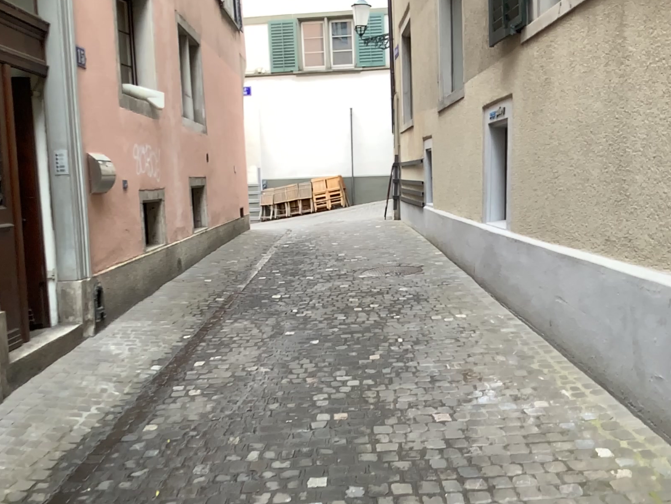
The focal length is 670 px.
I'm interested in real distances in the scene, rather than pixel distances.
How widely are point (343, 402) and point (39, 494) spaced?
1.64 metres

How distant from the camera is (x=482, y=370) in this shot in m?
4.29

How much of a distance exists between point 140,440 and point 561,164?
3.16 meters

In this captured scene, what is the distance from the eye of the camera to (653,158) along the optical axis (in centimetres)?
325

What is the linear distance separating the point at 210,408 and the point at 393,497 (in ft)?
4.95

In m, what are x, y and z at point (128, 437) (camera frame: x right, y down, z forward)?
(-1.11, 0.99, 3.62)

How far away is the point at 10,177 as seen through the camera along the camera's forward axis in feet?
14.8

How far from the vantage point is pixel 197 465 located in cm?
325

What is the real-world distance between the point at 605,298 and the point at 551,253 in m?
0.93

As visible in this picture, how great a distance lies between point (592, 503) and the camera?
2661 mm

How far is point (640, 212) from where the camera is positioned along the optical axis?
342 cm

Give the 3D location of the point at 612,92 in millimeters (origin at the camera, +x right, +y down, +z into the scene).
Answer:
(1539, -888, 3690)

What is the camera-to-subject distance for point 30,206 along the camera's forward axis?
15.8 feet

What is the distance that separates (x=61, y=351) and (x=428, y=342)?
267 centimetres

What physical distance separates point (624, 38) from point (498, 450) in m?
2.24

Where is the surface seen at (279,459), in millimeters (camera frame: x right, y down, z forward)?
(-268, 1000, 3252)

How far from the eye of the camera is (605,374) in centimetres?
379

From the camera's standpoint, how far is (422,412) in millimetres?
3694
